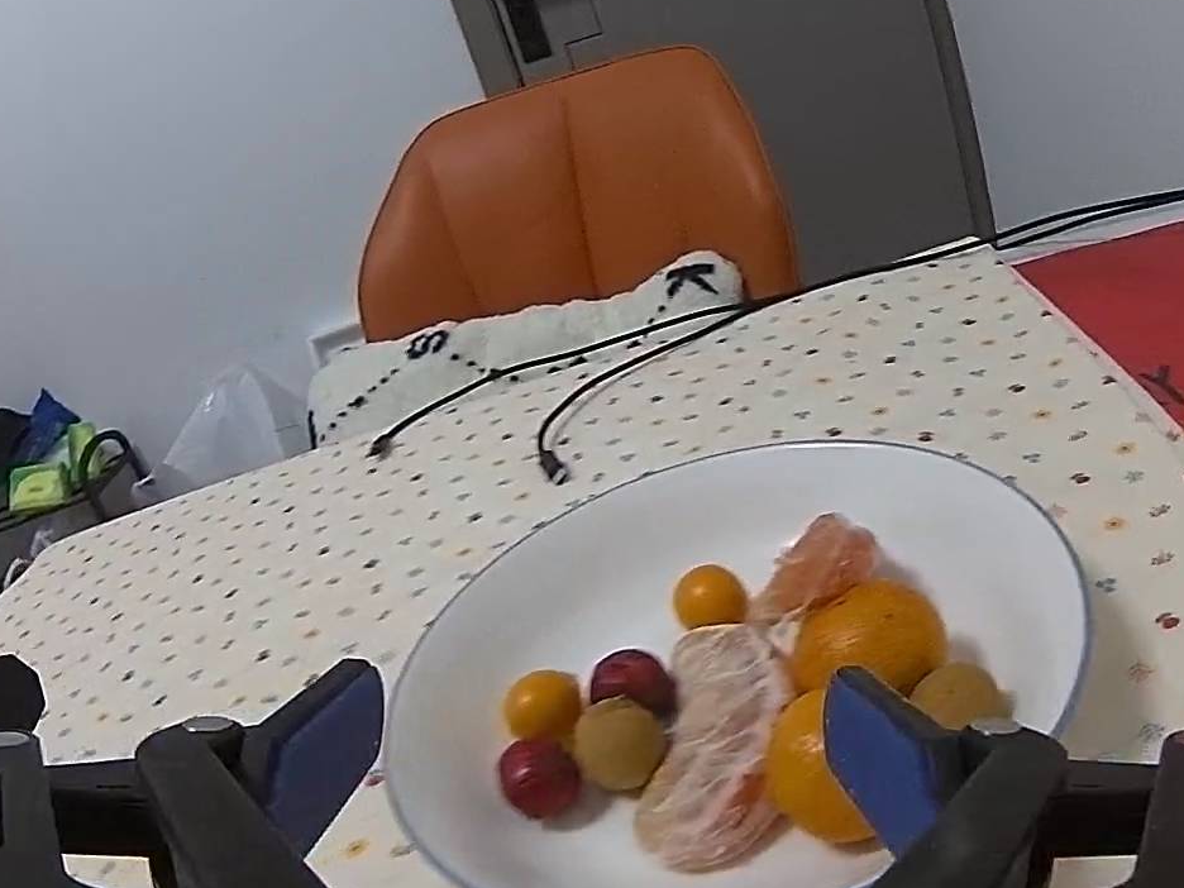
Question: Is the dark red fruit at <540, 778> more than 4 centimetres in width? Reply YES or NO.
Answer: NO

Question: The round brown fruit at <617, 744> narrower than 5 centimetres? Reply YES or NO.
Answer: YES

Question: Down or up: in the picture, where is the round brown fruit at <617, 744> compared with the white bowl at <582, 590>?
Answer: down

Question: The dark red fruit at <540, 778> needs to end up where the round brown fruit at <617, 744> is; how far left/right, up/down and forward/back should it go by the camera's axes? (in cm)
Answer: right: 2.1 centimetres, up: 1.0 centimetres and forward: 0.1 centimetres

